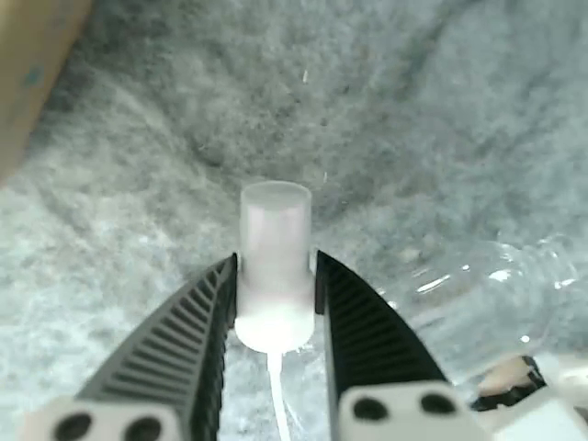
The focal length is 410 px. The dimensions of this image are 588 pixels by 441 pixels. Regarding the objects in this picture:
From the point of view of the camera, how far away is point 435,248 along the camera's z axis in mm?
160

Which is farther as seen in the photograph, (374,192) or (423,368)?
(374,192)

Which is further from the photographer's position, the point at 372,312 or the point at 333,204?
the point at 333,204

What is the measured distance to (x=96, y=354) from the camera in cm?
17.0

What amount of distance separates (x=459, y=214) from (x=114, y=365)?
0.12m

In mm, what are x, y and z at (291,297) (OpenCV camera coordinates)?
(0, 22, 120)

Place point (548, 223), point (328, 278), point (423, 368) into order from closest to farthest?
point (423, 368), point (328, 278), point (548, 223)

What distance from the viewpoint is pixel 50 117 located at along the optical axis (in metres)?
0.11

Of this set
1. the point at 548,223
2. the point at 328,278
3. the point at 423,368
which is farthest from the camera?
the point at 548,223

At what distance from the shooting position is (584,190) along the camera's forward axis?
155mm

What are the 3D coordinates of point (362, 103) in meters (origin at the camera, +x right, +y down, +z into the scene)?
(0.021, -0.036, 0.124)

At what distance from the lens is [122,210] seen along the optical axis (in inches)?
5.22

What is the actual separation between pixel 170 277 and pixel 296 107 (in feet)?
0.25

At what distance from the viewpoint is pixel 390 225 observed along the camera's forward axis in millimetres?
151

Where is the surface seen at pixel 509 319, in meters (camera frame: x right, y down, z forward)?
(0.098, 0.043, 0.188)

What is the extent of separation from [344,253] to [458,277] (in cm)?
5.2

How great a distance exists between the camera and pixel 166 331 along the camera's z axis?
0.10m

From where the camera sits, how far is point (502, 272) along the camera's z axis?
0.17 meters

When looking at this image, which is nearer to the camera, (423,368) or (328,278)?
(423,368)

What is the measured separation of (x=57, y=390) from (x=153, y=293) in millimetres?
72

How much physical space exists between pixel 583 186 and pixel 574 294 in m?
0.06

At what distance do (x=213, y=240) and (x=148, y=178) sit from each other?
30 millimetres

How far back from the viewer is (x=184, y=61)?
0.11 meters
